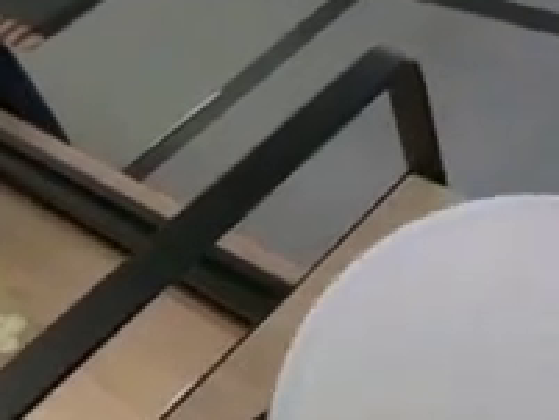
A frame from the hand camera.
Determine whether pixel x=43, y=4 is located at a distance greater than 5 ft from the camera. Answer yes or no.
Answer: yes
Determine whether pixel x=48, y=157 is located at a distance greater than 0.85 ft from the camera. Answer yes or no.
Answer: yes
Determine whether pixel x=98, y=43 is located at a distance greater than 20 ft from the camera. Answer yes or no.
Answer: no
